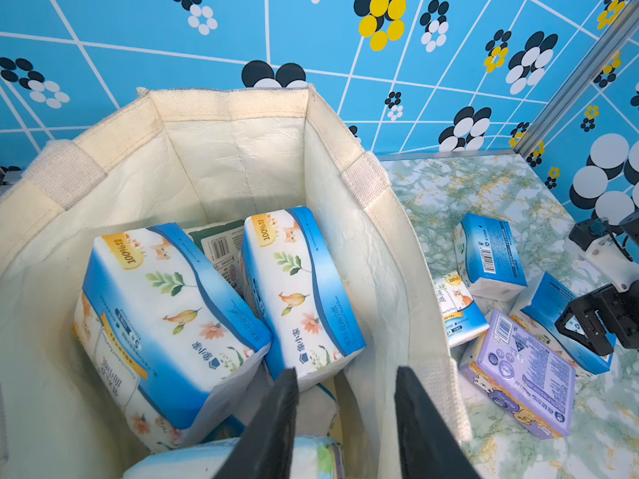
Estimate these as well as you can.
Q1. Distance and direction, both horizontal and vertical, from the gripper's aim to the canvas bag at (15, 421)?
A1. Lining up the fingers on the canvas bag means moving them 16.2 cm left and 6.3 cm down.

Q2. How far ahead of the fingertips, in the direction they point, is the canvas bag?
A2. Counting only the direction the gripper points, the canvas bag is ahead of the jaw tips by 2.5 cm.

